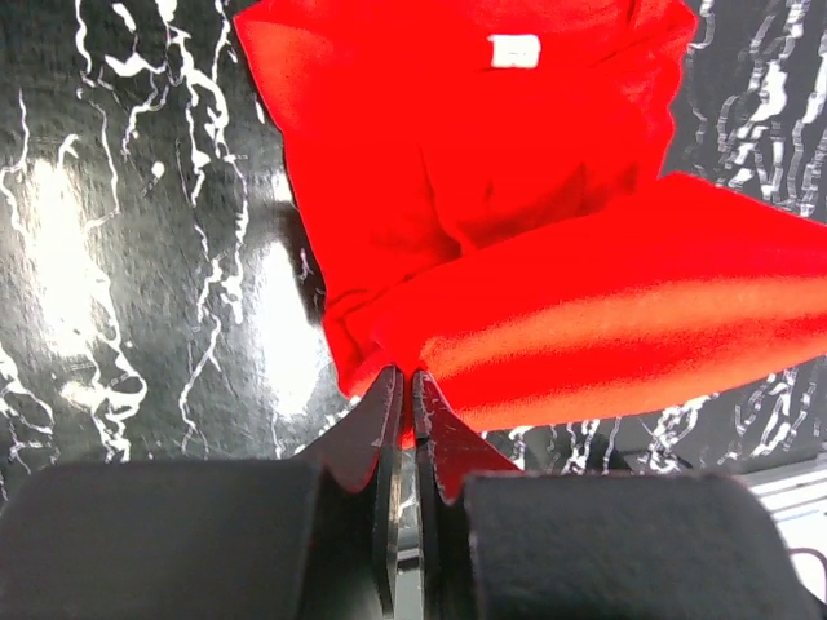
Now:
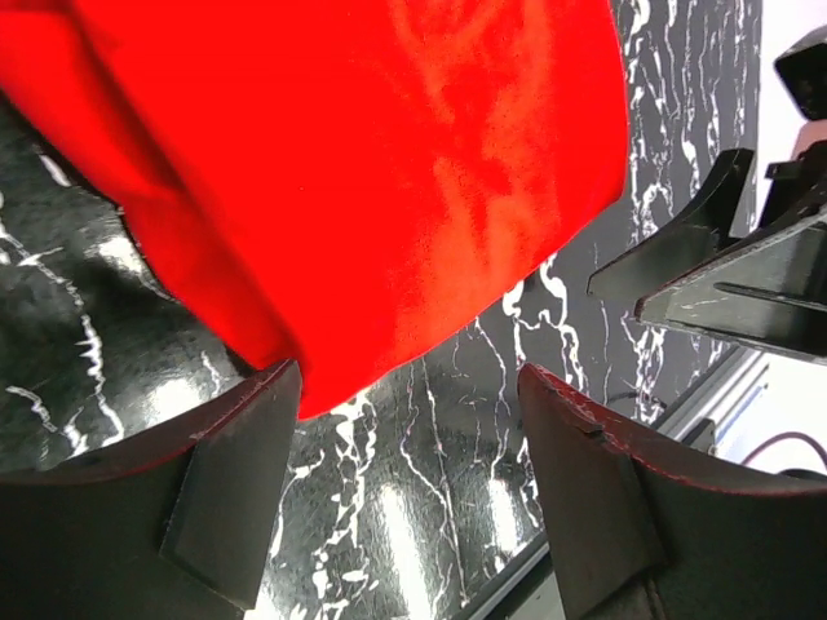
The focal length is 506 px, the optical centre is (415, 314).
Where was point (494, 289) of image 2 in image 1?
hidden
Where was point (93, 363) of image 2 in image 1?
[240, 229]
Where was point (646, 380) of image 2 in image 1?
[668, 434]
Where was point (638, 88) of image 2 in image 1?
[747, 170]
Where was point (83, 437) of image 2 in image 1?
[220, 270]
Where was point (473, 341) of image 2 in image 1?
hidden
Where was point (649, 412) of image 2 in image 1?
[662, 464]
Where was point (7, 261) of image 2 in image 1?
[218, 155]
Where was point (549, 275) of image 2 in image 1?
hidden
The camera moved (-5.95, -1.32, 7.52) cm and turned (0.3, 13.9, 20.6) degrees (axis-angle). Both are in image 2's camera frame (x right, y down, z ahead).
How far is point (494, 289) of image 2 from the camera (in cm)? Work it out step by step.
In image 1: hidden, so can't triangulate
Depth ≈ 24.1 cm
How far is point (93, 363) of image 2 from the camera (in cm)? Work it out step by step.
In image 1: (240, 229)
Lens distortion: small
Corrected for the turn = (240, 229) rotated by (-0.3, -13.9, -20.6) degrees = (67, 320)
Shift in y = 320 - 363 = -43 px
Pixels from centre = 320 - 314 = 6 px
Depth = (focal length × move down - pixels from centre × move ahead) / shift = (506 × (-1.32) - 6 × 7.52) / (-43) = (-667.92 - 45.12) / (-43) = -713.04 / (-43) = 16.6 cm
